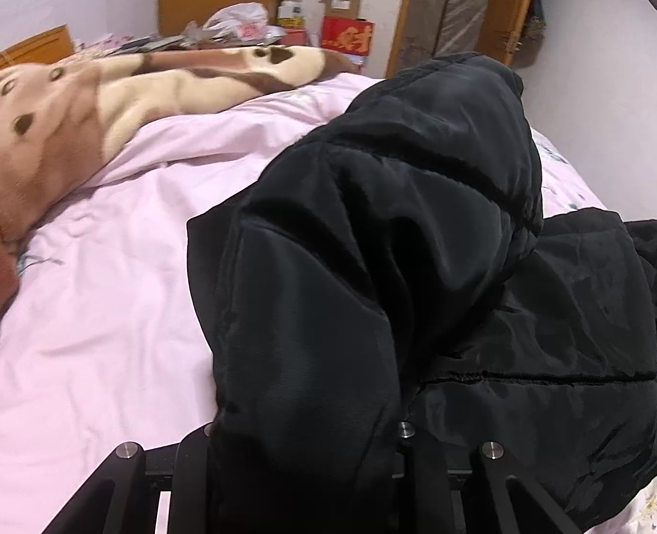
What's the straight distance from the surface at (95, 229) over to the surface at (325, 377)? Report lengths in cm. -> 51.1 centimeters
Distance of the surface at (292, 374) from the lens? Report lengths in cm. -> 6.8 centimeters
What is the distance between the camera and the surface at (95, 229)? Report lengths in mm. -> 389 millimeters
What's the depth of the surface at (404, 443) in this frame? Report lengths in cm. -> 7.2 centimeters
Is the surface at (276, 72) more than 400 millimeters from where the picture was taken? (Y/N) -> Y
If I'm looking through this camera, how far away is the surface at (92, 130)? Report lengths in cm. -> 36.6 centimeters
